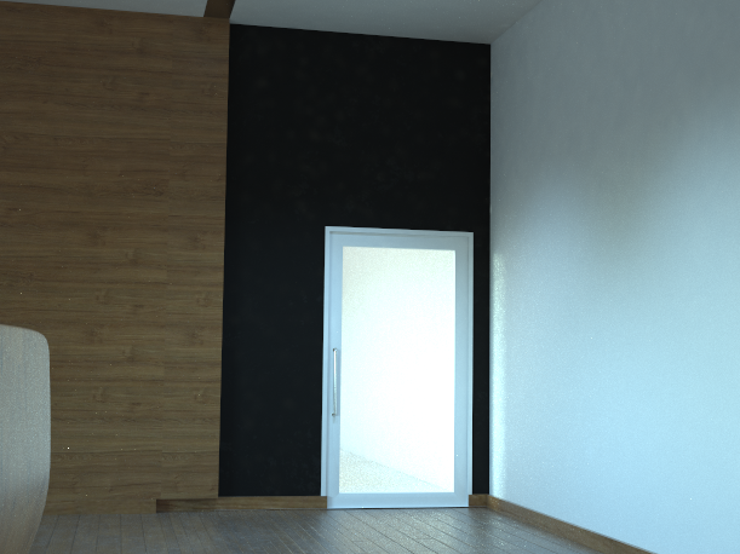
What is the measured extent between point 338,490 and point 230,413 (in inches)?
40.1

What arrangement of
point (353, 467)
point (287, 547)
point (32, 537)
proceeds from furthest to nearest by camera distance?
point (353, 467) > point (287, 547) > point (32, 537)

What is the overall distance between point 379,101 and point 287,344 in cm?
206

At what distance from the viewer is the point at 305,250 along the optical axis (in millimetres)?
8256

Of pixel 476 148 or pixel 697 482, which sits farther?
pixel 476 148

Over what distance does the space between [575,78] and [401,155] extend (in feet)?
5.99

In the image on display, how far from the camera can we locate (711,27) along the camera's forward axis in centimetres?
548

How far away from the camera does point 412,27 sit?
8.33m

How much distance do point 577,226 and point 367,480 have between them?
2654 millimetres

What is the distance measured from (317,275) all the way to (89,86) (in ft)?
7.26

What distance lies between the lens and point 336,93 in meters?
8.41

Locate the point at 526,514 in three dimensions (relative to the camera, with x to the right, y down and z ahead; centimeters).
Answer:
(110, 168, 761)

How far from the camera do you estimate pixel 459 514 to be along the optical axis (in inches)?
314

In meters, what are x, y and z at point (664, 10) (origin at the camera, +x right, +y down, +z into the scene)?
(1.62, -1.47, 5.96)

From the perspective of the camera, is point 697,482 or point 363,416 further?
point 363,416

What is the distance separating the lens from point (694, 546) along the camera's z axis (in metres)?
5.48

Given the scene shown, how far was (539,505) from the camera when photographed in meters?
7.46

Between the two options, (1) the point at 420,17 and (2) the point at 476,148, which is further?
(2) the point at 476,148

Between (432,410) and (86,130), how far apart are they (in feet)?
11.1

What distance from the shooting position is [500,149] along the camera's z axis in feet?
27.7

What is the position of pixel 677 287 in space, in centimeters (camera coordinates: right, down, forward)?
(163, 5, 573)

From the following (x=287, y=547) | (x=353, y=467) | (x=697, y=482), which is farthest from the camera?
(x=353, y=467)

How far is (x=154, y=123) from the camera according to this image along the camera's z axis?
26.1 feet
